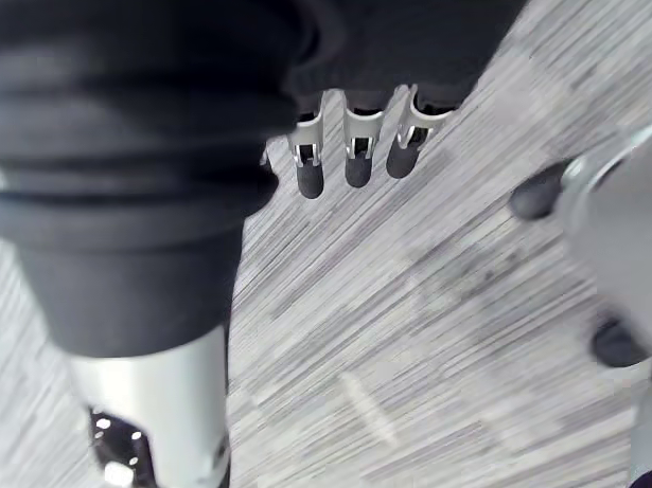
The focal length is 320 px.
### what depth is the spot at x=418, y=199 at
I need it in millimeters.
580 millimeters

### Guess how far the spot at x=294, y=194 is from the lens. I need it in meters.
0.678 meters

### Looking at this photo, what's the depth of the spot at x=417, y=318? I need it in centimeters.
60.9 centimeters

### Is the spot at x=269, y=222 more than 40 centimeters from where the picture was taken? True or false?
True

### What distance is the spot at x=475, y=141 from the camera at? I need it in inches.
21.1 inches

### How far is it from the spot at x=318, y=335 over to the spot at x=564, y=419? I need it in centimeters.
45.8 centimeters

